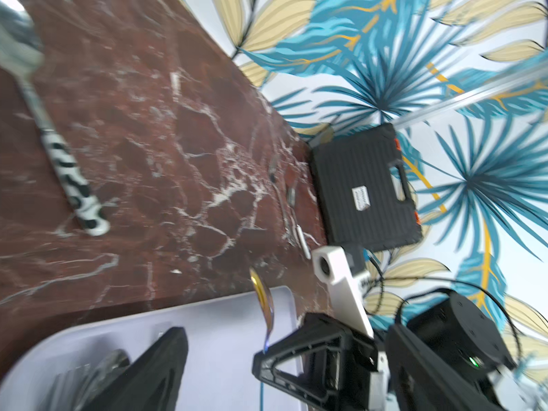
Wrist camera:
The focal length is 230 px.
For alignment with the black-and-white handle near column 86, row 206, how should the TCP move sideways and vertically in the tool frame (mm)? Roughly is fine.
left 162, then up 2

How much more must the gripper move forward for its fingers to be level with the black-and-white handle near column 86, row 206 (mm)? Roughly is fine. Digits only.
104

